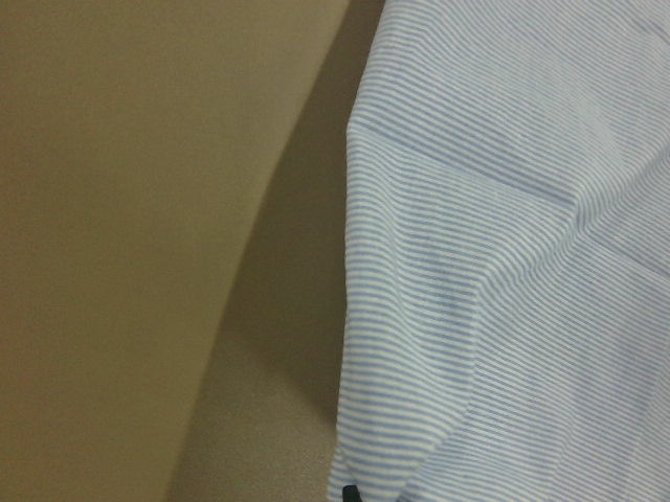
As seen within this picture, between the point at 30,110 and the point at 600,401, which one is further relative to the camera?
the point at 600,401

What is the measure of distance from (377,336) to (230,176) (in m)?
0.083

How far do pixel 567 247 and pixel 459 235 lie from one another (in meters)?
0.067

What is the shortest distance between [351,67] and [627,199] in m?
0.144

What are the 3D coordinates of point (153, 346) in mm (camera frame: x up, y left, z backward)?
(-33, 66, -175)

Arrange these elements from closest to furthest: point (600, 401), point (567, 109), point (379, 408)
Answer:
point (379, 408) < point (567, 109) < point (600, 401)

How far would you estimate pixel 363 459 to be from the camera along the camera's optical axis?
0.451 feet

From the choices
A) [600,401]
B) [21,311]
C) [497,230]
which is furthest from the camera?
[600,401]

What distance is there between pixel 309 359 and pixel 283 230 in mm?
52

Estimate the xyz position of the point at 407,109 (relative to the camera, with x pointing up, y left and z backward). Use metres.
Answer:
(0.055, -0.027, -0.185)

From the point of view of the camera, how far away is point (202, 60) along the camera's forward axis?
180mm

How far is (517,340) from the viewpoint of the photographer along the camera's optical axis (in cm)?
21.3

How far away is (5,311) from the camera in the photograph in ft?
0.527

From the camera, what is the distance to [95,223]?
0.169m

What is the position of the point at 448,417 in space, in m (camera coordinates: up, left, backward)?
(-0.050, -0.034, -0.148)

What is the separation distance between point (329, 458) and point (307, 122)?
0.441 ft

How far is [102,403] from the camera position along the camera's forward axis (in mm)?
170

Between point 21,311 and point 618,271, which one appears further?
point 618,271

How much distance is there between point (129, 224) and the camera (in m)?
0.172

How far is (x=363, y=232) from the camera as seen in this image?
163mm

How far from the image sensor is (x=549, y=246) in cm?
19.1

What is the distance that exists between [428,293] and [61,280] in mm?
128

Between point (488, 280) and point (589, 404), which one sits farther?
point (589, 404)
